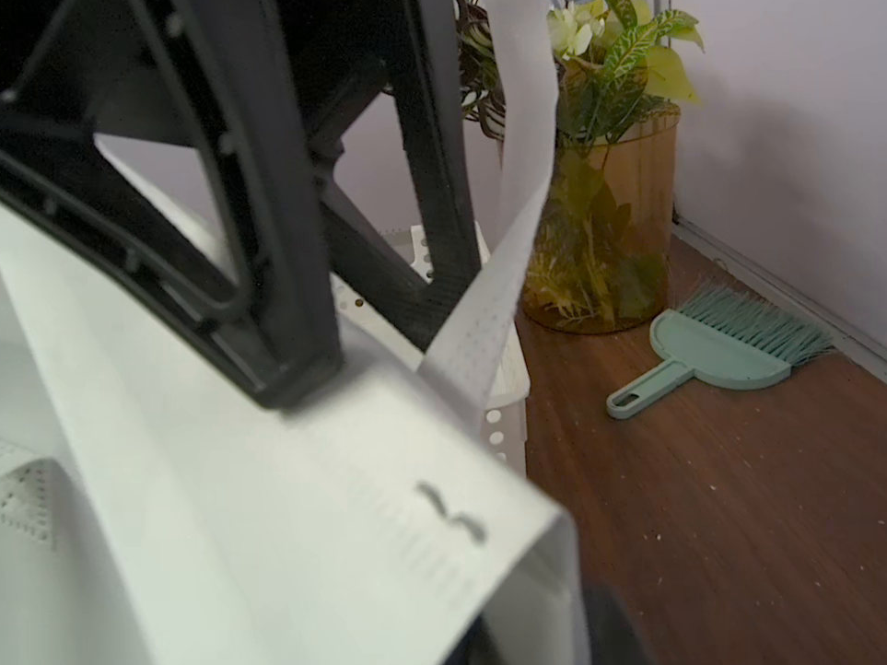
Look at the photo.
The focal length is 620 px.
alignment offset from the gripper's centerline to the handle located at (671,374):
14.2 centimetres right, 20.4 centimetres down.
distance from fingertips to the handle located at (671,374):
43.2 centimetres.
